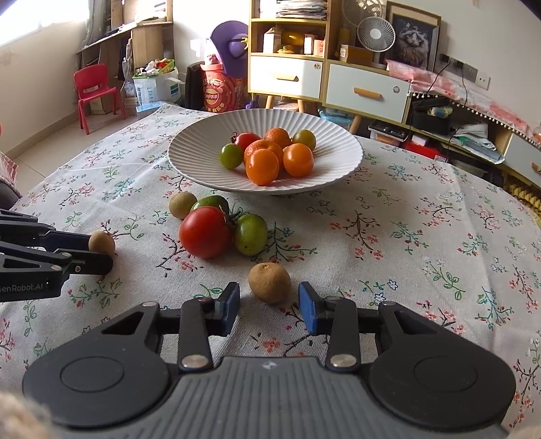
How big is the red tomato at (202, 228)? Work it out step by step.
Physical size ≈ 3.8 cm
Edges: (193, 210), (216, 256)
Size in pixels = √((216 - 193)² + (256 - 210)²) = 51 px
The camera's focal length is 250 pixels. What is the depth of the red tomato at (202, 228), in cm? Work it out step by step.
Distance from the camera = focal length × physical size / size in pixels = 250 × 3.8 / 51 = 18.6 cm
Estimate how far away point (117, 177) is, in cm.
28.3
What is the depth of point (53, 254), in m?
0.125
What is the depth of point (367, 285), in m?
0.173
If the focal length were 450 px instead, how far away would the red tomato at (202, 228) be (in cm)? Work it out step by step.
Distance from the camera = focal length × physical size / size in pixels = 450 × 3.8 / 51 = 33.5 cm
